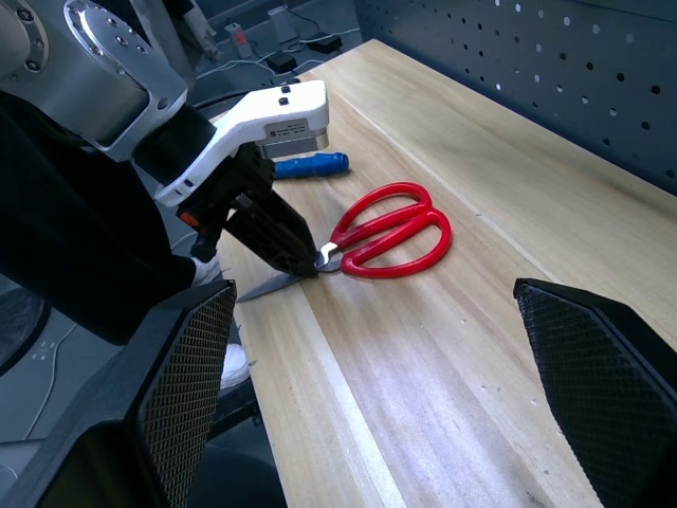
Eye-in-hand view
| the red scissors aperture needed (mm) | 93 |
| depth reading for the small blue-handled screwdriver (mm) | 388 |
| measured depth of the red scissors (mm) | 323 |
